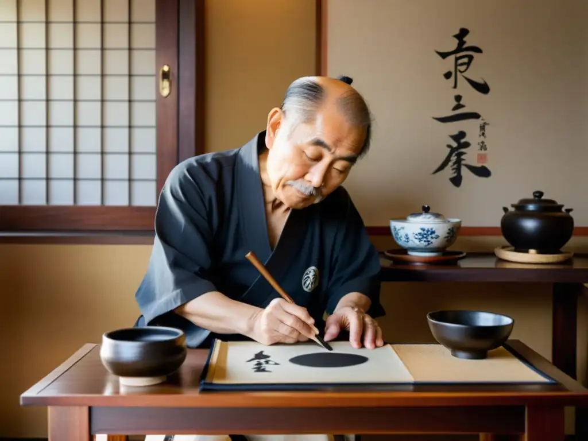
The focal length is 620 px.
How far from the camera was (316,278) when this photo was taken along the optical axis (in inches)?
84.3

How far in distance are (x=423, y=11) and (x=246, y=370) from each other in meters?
2.12

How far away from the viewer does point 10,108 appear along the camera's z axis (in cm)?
306

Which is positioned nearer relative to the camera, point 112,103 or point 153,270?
point 153,270

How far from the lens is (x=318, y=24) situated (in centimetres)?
305

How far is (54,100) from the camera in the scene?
10.0ft

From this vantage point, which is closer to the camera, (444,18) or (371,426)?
(371,426)

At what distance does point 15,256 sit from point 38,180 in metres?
0.42

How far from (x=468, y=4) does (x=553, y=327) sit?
5.14 feet

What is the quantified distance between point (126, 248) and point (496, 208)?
1772 millimetres

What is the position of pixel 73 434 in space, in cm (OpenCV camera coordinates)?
(-44, 43, 124)

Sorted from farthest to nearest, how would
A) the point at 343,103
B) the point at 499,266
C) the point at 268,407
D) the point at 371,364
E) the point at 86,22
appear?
the point at 86,22 > the point at 499,266 > the point at 343,103 > the point at 371,364 > the point at 268,407

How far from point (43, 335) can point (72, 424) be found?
1.85m

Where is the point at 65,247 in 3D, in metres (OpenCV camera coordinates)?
(-1.07, 0.13, 2.89)

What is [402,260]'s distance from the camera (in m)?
2.56

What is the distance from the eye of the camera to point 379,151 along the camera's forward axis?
116 inches

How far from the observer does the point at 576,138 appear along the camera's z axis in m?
2.94

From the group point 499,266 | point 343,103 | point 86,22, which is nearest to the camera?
point 343,103

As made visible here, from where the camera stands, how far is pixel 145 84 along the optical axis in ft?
10.00

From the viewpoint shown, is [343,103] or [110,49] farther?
[110,49]

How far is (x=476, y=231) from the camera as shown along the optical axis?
296 centimetres

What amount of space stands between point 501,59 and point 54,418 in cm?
250

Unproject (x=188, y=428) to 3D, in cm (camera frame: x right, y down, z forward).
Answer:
(-21, 42, 125)
